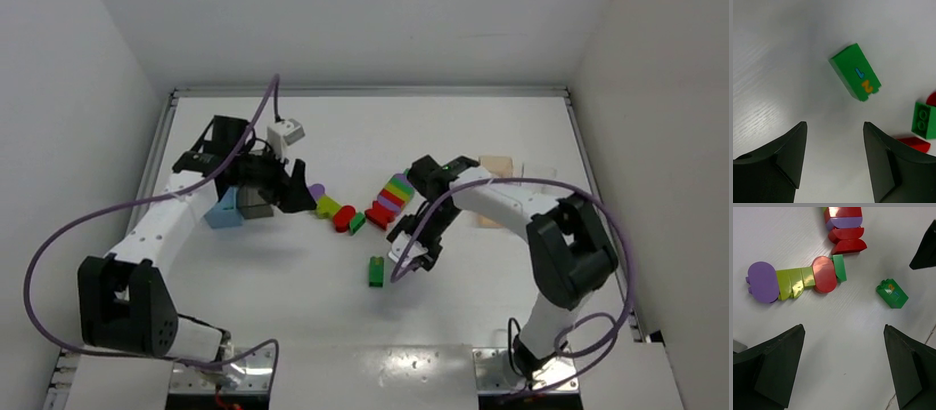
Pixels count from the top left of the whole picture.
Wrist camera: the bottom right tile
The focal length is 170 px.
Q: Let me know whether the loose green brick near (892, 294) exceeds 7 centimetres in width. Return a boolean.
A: False
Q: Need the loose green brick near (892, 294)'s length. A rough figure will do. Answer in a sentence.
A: The estimate for the length of the loose green brick near (892, 294) is 7 centimetres.
